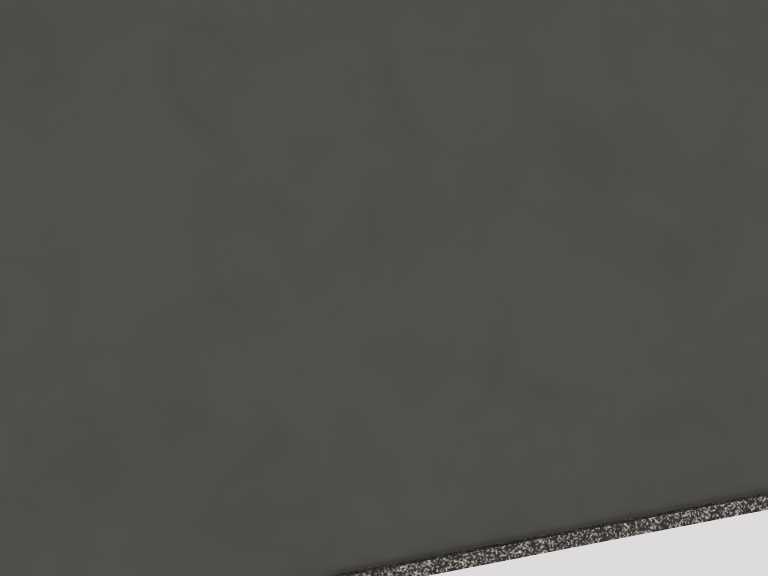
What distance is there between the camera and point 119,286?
1.578 m

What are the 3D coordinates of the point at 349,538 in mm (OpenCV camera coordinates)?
(-115, 834, 1630)

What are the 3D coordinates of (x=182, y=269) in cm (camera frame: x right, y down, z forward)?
(-65.8, -6.0, 159.8)

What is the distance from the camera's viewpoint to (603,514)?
1.717 metres

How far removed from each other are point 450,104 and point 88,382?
4.948 feet

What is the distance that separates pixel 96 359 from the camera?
156.6cm

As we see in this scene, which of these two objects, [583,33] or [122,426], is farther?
[583,33]

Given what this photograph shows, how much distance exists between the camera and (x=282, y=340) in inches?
63.94

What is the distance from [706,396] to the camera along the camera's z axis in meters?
1.765

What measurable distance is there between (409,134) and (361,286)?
54.8 cm

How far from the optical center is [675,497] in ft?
5.723

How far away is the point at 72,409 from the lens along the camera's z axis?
61.24 inches

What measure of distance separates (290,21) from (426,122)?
0.568m

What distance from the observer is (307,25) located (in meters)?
1.657

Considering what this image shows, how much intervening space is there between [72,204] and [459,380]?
1.391 meters

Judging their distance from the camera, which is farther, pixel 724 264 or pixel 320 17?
pixel 724 264

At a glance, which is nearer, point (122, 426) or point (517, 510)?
point (122, 426)

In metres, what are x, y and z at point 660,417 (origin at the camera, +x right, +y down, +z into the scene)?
(0.986, 0.462, 1.746)

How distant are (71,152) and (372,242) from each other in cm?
100.9

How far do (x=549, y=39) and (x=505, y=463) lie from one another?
58.96 inches

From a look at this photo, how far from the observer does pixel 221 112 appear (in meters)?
1.622
